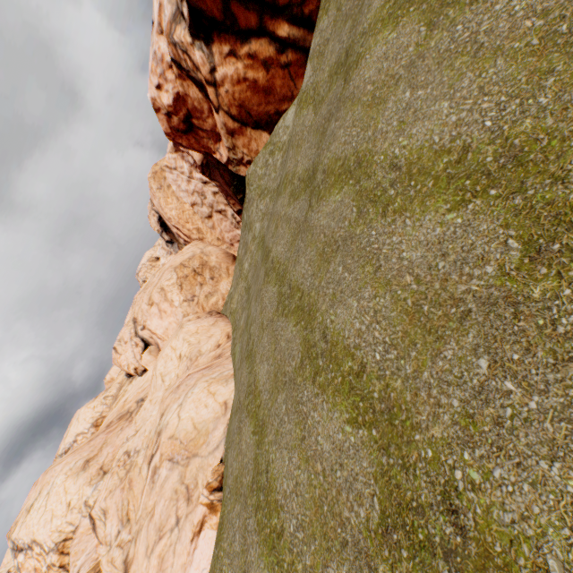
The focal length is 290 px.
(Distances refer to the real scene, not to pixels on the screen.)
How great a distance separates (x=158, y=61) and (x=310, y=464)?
2974 cm

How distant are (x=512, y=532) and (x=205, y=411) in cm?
1260

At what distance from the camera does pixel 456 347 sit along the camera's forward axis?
9.53ft

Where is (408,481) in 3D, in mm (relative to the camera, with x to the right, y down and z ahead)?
(1259, 2006, 2951)

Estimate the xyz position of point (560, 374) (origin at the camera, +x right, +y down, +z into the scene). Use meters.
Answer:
(1.97, 0.63, 2.06)

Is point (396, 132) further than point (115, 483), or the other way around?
point (115, 483)

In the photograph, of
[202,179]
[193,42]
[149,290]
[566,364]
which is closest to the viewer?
[566,364]

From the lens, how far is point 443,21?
4.47 m

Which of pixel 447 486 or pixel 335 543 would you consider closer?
pixel 447 486

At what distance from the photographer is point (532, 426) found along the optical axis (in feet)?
6.93

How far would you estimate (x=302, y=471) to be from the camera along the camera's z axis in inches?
183

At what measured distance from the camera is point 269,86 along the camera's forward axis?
743 inches

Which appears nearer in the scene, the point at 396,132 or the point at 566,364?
the point at 566,364

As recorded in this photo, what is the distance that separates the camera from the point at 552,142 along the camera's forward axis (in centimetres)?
263

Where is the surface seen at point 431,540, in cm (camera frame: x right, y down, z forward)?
(128, 224, 253)

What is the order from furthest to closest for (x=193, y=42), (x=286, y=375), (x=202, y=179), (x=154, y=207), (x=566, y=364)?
(x=154, y=207) > (x=202, y=179) > (x=193, y=42) > (x=286, y=375) > (x=566, y=364)

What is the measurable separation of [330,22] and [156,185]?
214 feet

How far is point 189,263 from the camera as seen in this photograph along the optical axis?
30.9 m

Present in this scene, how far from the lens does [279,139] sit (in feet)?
66.6

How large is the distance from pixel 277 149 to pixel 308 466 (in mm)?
20103

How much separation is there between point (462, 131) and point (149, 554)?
15.1m

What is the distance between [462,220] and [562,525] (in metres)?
2.71

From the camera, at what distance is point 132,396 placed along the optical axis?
33.0m
